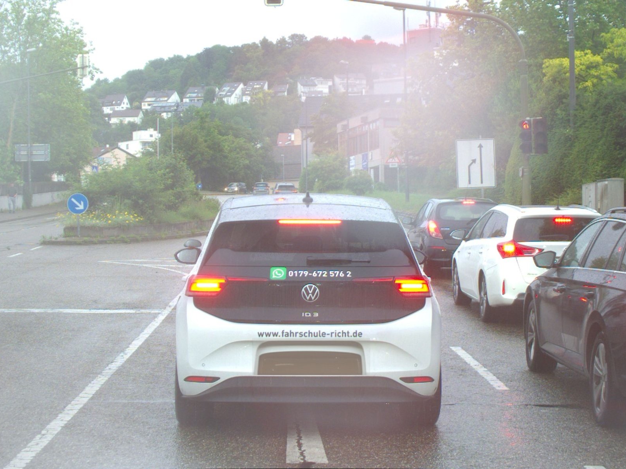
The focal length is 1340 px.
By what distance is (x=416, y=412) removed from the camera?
333 inches

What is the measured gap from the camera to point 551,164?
3589 centimetres

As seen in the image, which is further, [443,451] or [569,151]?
[569,151]

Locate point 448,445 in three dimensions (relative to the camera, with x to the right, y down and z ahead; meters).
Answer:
(0.84, 1.30, 8.32)

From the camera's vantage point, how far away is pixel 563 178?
114 feet

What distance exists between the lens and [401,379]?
832 cm

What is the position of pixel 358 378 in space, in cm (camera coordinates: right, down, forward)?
(28, 89, 829)

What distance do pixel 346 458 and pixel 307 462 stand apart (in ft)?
0.83

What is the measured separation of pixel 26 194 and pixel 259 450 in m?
69.2

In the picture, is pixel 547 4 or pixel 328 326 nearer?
pixel 328 326

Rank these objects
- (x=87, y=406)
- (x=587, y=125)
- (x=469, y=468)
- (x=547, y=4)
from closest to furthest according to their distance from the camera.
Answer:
(x=469, y=468)
(x=87, y=406)
(x=587, y=125)
(x=547, y=4)

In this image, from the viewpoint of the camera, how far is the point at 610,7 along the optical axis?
54400 millimetres

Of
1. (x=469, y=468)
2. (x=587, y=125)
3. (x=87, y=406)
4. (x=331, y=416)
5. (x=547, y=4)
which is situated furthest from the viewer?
(x=547, y=4)

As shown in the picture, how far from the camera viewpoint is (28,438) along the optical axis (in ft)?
28.1

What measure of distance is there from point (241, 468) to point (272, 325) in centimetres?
94

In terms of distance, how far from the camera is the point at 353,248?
833 cm

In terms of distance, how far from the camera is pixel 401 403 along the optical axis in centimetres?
830

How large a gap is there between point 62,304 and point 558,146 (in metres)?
16.2

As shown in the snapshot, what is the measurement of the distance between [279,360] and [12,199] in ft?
227

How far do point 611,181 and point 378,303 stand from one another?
23.7 m

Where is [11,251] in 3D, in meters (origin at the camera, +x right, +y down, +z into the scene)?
(-7.55, 0.43, 33.56)

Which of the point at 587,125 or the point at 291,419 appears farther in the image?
the point at 587,125

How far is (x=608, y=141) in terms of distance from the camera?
3246 centimetres
